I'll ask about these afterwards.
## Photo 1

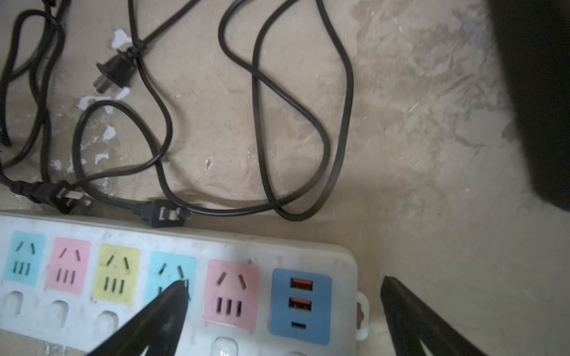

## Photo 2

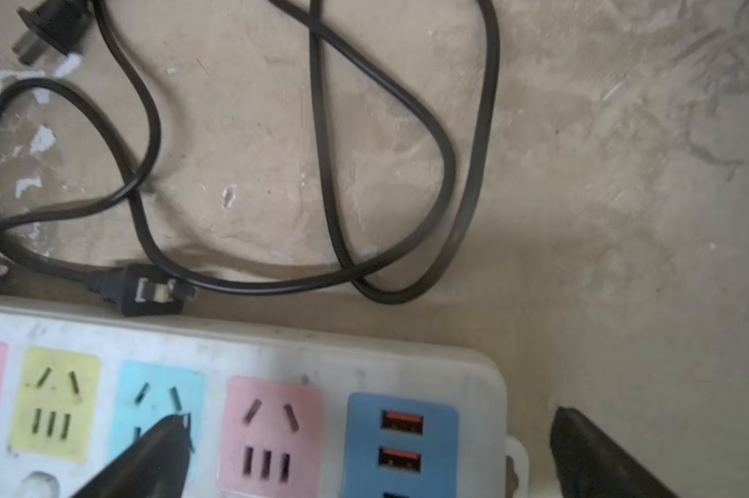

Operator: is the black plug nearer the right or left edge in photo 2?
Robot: left
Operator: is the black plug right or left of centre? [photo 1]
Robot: left
